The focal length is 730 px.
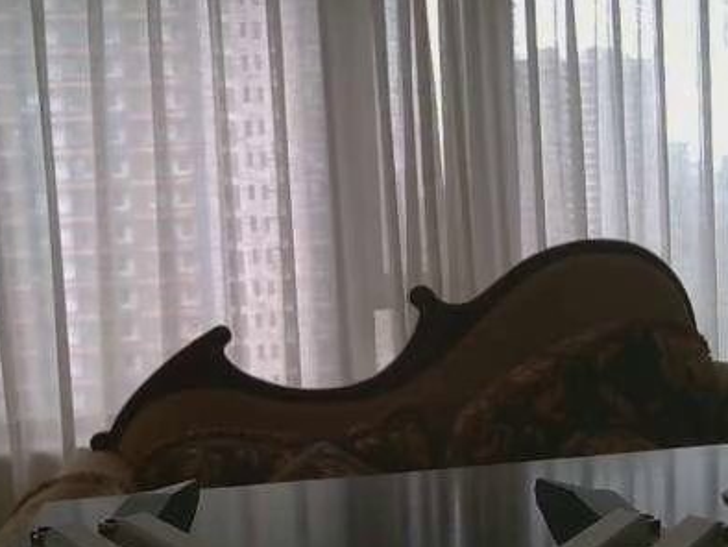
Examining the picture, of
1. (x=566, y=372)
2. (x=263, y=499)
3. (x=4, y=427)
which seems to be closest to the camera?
(x=263, y=499)

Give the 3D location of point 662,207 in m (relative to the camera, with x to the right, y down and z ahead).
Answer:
(1.118, -0.244, 2.806)

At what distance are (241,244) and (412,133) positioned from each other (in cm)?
72.5

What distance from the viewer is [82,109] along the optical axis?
2408mm

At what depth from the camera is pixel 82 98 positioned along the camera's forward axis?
2.408 metres

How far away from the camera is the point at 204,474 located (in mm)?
1583

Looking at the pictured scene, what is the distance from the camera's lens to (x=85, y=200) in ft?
7.872

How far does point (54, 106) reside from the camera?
239.2 centimetres

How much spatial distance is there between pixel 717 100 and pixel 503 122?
2.795 feet

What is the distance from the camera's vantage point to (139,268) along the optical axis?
7.952 ft

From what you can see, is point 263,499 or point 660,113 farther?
point 660,113

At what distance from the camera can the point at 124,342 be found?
7.897ft

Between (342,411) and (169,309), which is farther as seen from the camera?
(169,309)

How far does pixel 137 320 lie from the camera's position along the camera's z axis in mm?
2417

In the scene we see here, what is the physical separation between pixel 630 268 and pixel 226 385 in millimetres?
1166

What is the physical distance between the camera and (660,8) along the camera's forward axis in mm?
2831

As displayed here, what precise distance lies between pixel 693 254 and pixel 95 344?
7.245ft

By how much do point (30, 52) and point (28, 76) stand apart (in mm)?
79

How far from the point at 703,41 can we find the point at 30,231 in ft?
8.318

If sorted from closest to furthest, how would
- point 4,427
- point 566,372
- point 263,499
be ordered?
point 263,499 < point 566,372 < point 4,427

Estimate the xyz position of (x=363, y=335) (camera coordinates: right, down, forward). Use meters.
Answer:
(-0.006, 0.219, 2.563)

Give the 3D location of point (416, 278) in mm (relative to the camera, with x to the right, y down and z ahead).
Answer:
(184, 18, 2611)

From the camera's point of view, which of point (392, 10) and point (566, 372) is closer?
point (566, 372)
